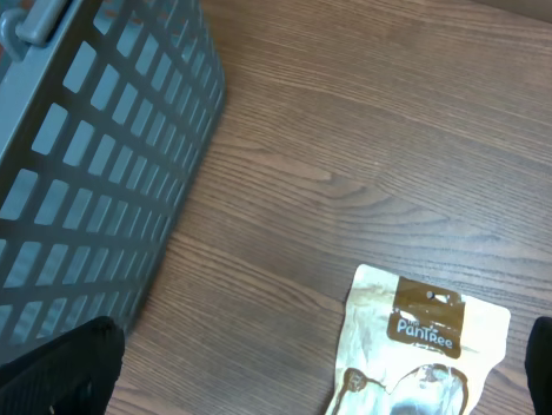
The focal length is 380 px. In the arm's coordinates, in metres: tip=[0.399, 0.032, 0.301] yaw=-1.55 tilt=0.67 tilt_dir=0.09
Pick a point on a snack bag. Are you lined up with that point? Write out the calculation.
Snack bag: pixel (425, 334)
Going straight down, the gripper lands at: (332, 298)
Gap right in the picture: about 0.088 m
Gap up in the picture: about -0.032 m
Picture right, in the arm's axes = (cos(yaw), sin(yaw)) = (cos(-1.55), sin(-1.55)) = (0.021, -1.000)
Picture up, in the arm's axes = (-sin(yaw), cos(yaw)) = (1.000, 0.021)
Move = gap right * picture right + gap up * picture up = 0.088 * (0.021, -1.000) + (-0.032) * (1.000, 0.021) = (-0.030, -0.089) m
Goal = tip + move = (0.399, 0.032) + (-0.030, -0.089) = (0.369, -0.057) m
Distance to move = sqrt((-0.030)^2 + (-0.089)^2) = 0.094 m
Lined up (within 0.02 m)? 0.094 >= 0.02, so no
